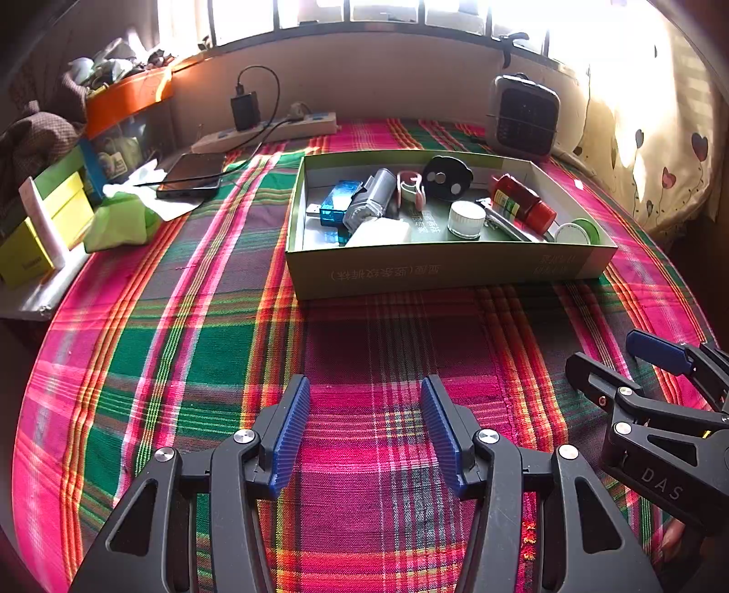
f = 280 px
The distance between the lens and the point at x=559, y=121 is 16 inches.
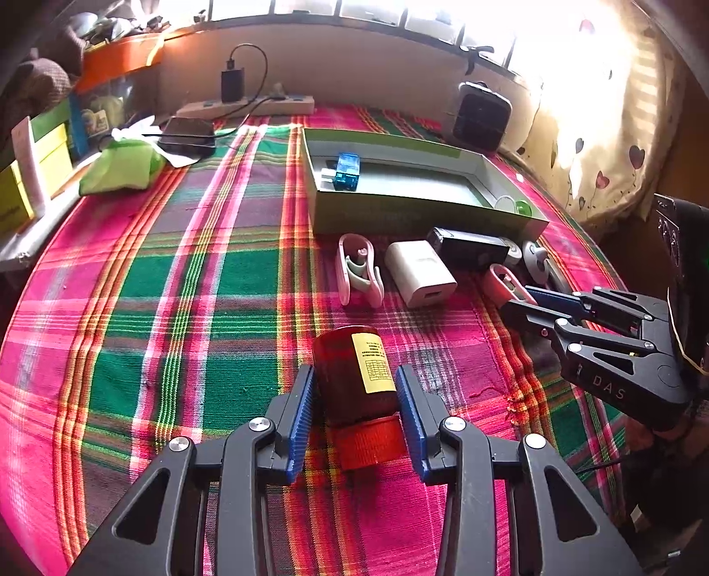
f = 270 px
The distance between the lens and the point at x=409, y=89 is 19 inches.
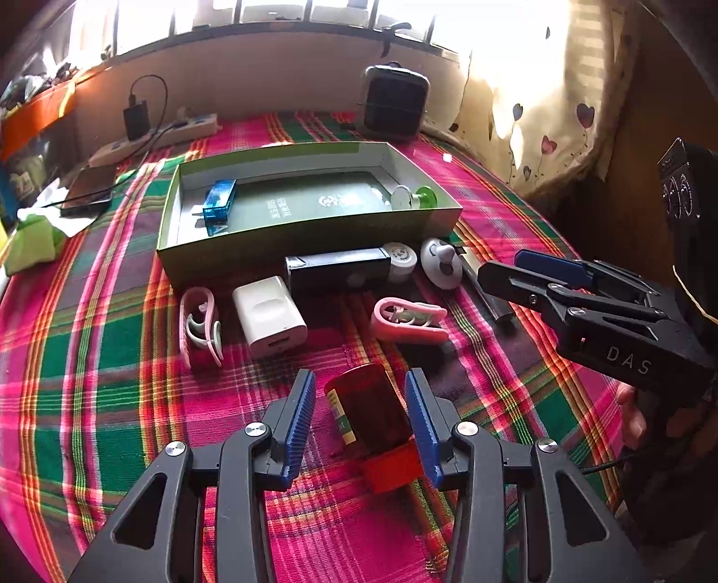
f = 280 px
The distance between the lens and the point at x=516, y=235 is 11 inches.
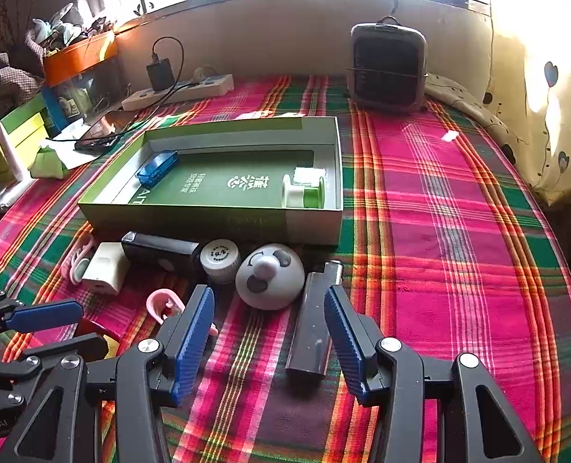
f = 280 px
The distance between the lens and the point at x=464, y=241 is 7 inches.
